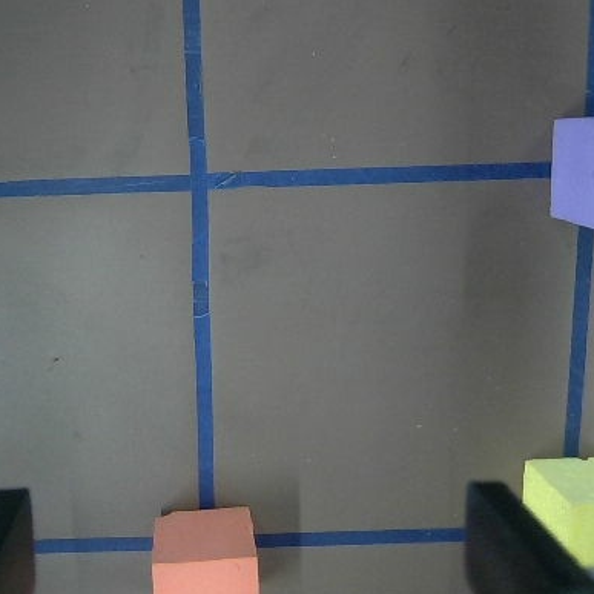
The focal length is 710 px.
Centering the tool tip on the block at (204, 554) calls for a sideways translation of 0.5 cm left.
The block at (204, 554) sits 41.6 cm from the camera.
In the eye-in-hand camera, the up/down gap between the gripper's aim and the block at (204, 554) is 15.1 cm down.
